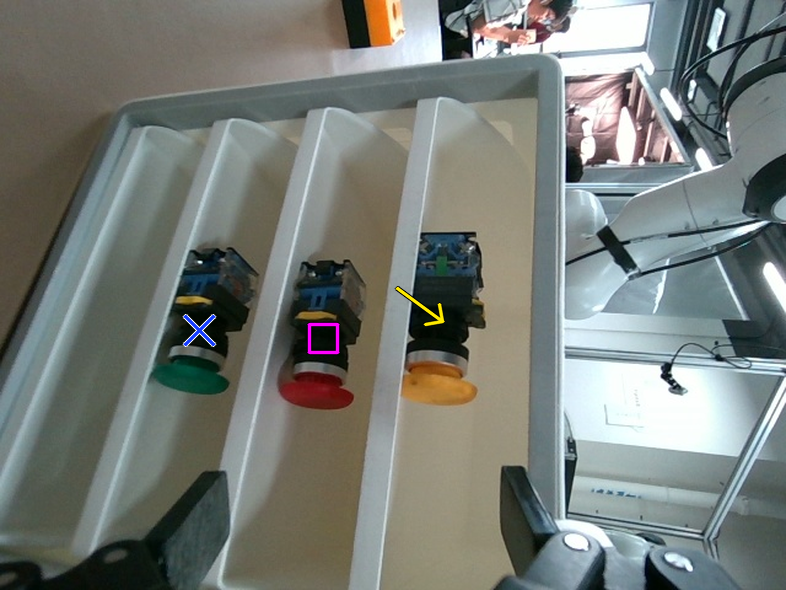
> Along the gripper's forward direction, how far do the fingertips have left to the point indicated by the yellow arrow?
0.066 metres
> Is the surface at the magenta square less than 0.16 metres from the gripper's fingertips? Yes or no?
Yes
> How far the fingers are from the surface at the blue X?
0.137 metres
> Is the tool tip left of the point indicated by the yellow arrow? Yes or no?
Yes
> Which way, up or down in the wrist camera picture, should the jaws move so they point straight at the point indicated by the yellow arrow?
Up
